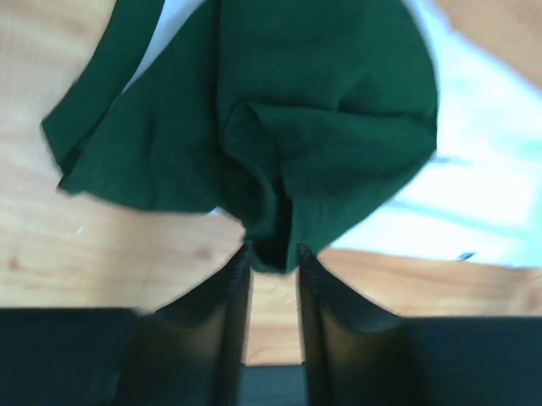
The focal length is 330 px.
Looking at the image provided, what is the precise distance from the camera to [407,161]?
0.299 meters

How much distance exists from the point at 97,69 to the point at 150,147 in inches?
2.24

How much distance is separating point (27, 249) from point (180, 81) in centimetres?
15.7

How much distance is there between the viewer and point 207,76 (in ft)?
0.760

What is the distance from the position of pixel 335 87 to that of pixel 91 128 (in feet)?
0.573

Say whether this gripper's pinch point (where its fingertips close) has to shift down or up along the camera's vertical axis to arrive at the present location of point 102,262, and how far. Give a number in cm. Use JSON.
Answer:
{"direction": "down", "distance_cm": 2.3}

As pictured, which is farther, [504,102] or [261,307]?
[504,102]

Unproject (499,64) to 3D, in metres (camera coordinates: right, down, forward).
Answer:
(0.242, -0.153, 0.355)

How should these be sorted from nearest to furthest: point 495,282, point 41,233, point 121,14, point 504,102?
point 121,14 → point 41,233 → point 504,102 → point 495,282

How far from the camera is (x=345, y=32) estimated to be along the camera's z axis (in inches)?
9.73

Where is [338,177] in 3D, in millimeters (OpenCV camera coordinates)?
(49, -22, 264)

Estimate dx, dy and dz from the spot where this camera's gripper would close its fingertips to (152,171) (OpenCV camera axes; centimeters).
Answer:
(-8.6, -4.5, 8.3)

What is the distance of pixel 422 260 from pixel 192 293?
376 millimetres

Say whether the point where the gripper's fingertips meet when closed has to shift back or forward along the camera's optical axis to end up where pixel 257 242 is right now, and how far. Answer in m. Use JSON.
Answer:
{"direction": "forward", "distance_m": 0.067}

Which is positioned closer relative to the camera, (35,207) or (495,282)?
(35,207)

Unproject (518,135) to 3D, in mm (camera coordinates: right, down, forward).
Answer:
(302, -87, 407)

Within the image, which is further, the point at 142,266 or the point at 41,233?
the point at 142,266

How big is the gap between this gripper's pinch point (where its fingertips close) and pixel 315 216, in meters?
0.102

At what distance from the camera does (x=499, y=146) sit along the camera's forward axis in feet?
1.303

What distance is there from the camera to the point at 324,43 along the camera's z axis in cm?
24.4

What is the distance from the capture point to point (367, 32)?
0.255m

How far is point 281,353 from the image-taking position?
0.353m

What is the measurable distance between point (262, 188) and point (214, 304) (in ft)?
0.498

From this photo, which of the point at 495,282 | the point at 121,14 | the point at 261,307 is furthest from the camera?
the point at 495,282

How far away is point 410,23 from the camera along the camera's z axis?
10.63 inches

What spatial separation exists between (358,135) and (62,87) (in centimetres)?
21.2

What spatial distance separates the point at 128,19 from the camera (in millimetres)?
206
